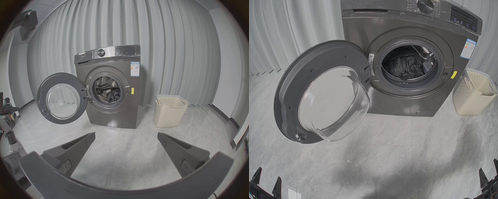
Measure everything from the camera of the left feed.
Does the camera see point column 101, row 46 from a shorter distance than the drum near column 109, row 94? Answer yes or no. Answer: no
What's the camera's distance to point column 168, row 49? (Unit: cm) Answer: 75.9 cm
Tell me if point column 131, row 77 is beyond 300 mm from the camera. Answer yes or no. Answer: yes
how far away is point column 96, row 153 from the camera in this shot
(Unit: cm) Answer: 49.1 cm
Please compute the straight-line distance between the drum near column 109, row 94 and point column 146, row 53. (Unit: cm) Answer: 78.8 cm
